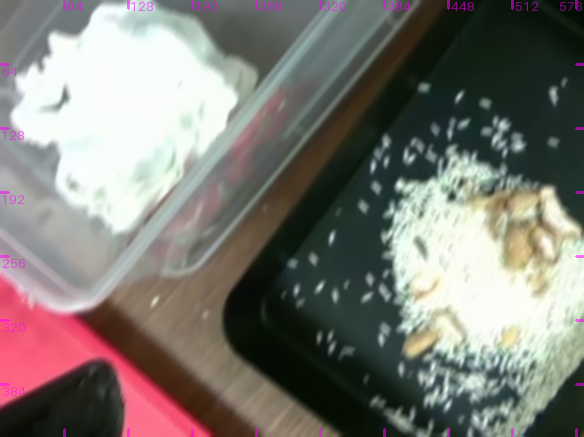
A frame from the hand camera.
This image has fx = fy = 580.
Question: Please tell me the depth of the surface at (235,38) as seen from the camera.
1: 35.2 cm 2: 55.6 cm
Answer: 1: 35.2 cm

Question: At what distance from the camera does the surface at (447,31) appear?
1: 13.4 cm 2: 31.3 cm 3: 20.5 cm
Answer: 2: 31.3 cm

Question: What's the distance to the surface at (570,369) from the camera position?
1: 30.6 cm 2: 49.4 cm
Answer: 1: 30.6 cm

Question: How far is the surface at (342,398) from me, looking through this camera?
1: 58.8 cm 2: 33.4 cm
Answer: 2: 33.4 cm

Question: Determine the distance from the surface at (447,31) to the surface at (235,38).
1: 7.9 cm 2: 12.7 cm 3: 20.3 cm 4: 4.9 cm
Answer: 2: 12.7 cm

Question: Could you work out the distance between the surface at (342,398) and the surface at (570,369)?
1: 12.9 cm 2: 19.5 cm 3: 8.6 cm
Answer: 1: 12.9 cm

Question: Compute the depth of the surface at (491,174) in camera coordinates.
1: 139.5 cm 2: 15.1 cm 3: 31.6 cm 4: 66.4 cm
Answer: 3: 31.6 cm

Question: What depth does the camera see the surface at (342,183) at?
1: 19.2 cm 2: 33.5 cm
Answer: 2: 33.5 cm

